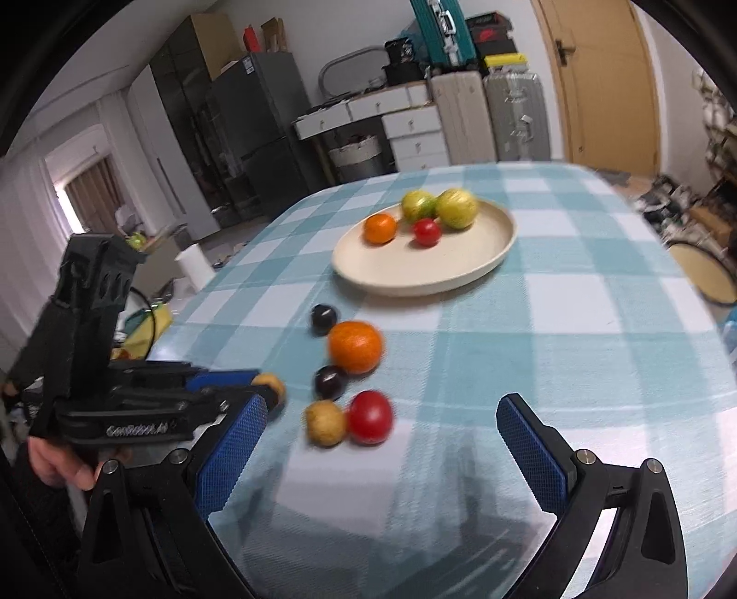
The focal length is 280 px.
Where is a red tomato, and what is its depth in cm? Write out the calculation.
Location: (369, 410)
Edge pixels: (347, 417), (393, 417)
Span in the image = 393 - 347 = 46 px
Actual span ~ 2.5 cm
Depth = focal length * actual span / span in the image = 280 * 2.5 / 46 = 15.2 cm
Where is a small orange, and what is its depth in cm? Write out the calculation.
Location: (380, 227)
Edge pixels: (363, 228), (396, 228)
Span in the image = 396 - 363 = 33 px
Actual span ~ 3.9 cm
Depth = focal length * actual span / span in the image = 280 * 3.9 / 33 = 33.1 cm
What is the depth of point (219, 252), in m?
2.14
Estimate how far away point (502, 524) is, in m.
0.10
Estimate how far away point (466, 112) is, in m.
1.25
